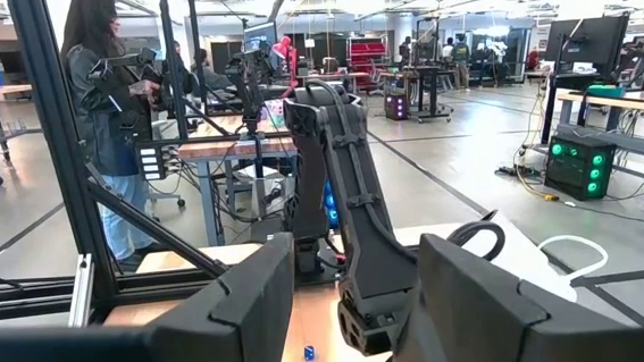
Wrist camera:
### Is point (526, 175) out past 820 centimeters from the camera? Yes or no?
No

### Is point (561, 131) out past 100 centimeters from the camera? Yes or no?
Yes

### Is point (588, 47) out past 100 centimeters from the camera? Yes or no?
Yes

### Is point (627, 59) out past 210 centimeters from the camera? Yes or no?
Yes

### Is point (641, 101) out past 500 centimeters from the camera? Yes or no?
No

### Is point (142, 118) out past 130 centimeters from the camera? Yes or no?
Yes

